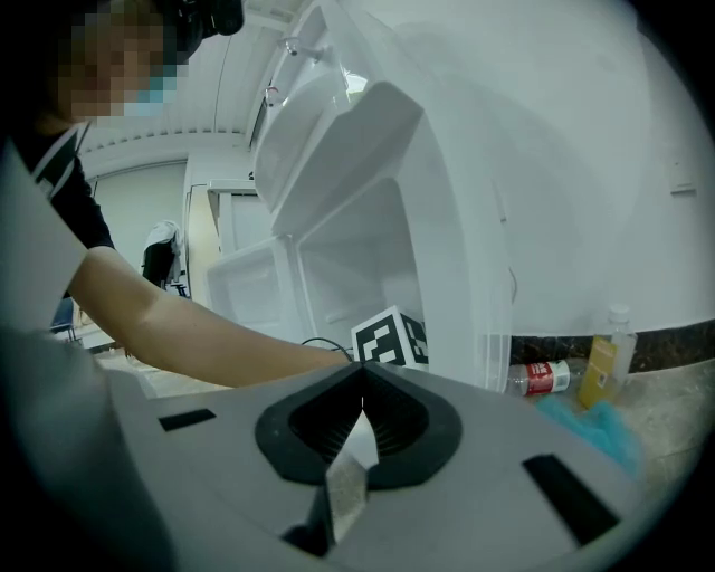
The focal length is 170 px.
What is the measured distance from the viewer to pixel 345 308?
329 millimetres

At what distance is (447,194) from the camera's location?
0.084 meters

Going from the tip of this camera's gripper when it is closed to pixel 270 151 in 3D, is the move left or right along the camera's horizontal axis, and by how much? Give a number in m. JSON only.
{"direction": "left", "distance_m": 0.081}

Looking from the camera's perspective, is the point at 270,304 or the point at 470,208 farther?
the point at 270,304

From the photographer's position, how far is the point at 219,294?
1.198ft

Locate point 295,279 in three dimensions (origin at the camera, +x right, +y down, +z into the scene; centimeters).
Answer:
(-11.8, -0.5, 30.0)

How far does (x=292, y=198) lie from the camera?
0.559 ft

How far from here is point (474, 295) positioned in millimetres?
85

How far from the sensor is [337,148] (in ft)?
0.344

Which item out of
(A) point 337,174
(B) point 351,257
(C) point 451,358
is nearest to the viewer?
(C) point 451,358

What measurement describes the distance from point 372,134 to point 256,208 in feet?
2.576

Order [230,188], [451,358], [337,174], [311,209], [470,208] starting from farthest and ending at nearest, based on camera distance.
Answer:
[230,188] > [311,209] > [337,174] > [451,358] > [470,208]

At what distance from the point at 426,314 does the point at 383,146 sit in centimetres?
12.4

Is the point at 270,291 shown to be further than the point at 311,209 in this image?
Yes

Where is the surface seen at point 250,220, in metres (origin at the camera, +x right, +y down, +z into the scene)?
(-0.481, -0.274, 0.647)

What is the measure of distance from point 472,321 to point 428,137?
0.376ft

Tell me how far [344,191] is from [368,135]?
0.203ft

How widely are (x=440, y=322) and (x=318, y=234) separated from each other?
7.62 inches

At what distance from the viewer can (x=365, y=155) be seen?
111mm

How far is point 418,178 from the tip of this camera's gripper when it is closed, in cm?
12.9

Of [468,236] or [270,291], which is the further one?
[270,291]

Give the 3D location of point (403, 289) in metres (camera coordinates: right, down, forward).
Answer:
(0.089, 0.015, 0.334)

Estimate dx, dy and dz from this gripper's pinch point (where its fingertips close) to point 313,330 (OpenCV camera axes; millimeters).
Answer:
(-79, 35, 194)

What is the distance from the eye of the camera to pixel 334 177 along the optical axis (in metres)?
0.137

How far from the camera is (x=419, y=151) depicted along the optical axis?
0.291ft

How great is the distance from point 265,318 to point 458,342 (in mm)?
396

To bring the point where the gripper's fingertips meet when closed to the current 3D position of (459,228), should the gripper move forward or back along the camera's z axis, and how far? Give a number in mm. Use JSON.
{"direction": "back", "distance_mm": 23}
